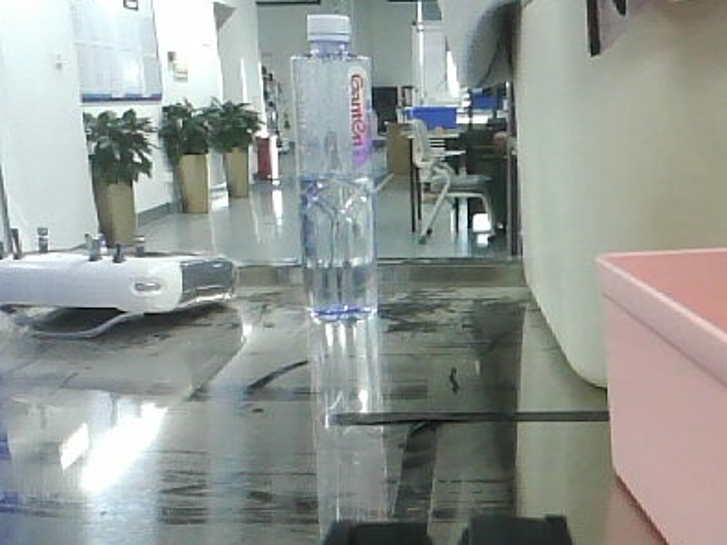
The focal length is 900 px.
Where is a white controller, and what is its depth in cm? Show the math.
Location: (102, 284)
Edges: (108, 307), (109, 256)
Size in the image = sqrt((109 - 108)^2 + (307 - 256)^2) = 51 px
True size: about 3.8 cm
Distance from the camera = focal length * true size / size in the image = 900 * 3.8 / 51 = 67.1 cm
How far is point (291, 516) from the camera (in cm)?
38.1
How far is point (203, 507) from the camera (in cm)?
39.2
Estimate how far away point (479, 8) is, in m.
0.590
